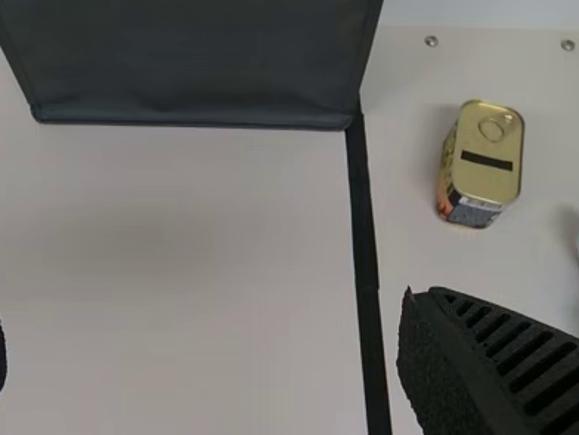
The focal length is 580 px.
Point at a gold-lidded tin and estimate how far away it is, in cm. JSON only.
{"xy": [480, 169], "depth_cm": 46.7}
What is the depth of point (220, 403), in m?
0.432
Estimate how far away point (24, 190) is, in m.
0.505
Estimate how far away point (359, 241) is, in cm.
49.0
